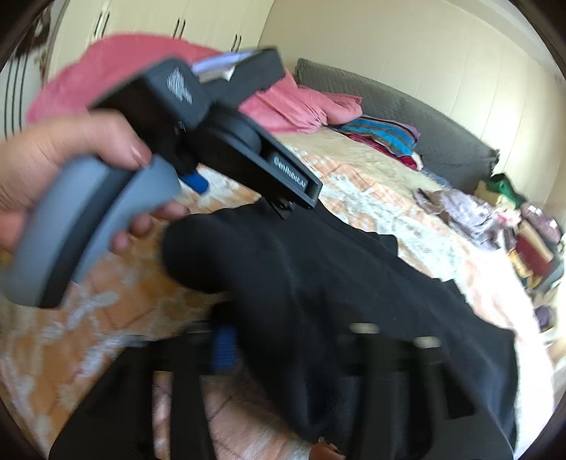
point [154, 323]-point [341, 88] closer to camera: Point [154, 323].
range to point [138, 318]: 4.4 in.
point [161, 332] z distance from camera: 4.4 in.
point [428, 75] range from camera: 51.3 in.
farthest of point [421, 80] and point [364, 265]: Point [421, 80].
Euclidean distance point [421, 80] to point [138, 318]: 96.3 in.
